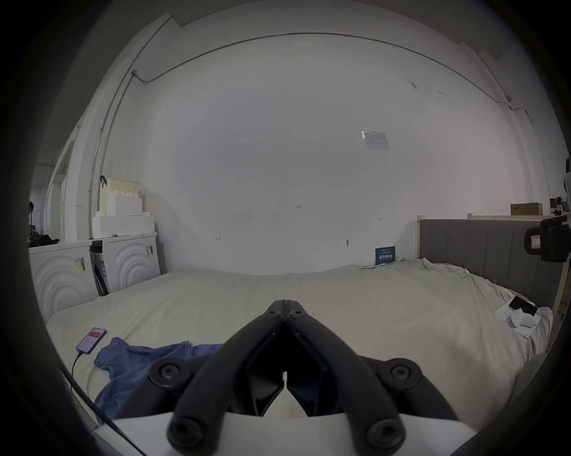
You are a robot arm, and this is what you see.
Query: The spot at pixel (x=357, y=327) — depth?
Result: ~45.5 cm
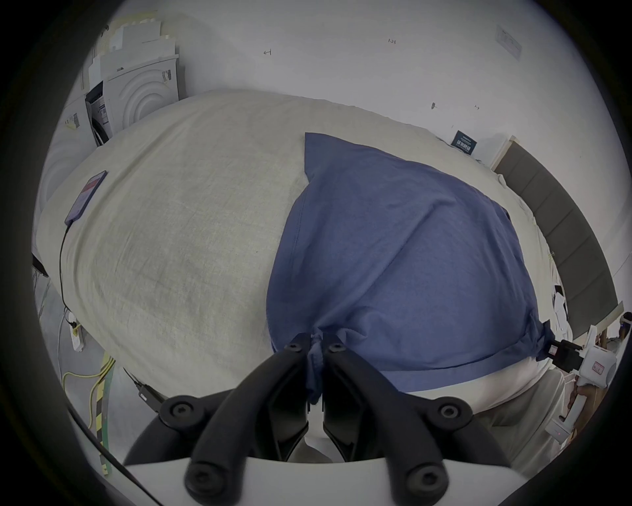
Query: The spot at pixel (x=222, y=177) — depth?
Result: ~25.7 cm
